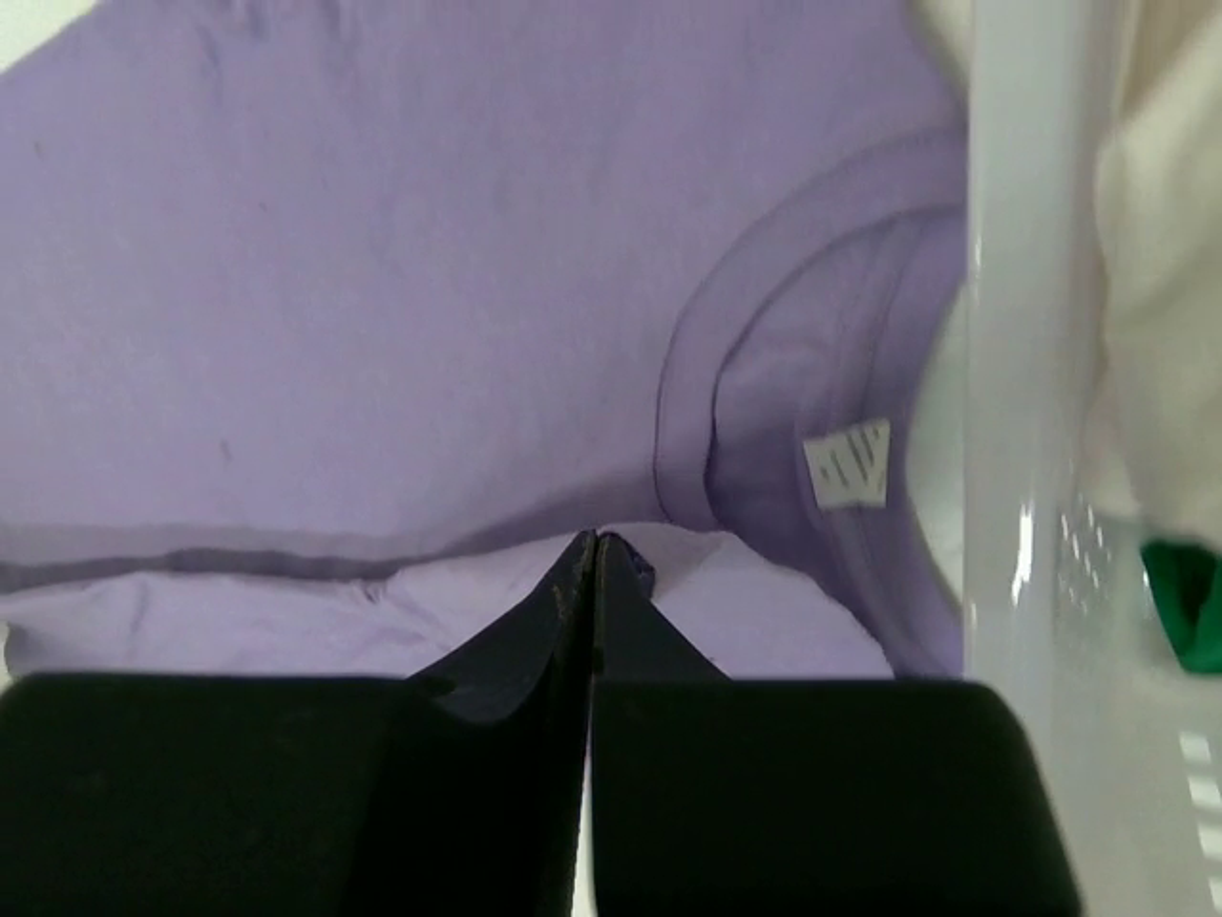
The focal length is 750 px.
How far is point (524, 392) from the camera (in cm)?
28.4
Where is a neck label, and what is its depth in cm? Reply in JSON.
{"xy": [846, 461], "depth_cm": 24.1}
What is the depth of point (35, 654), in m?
0.54
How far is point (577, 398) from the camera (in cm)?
27.5
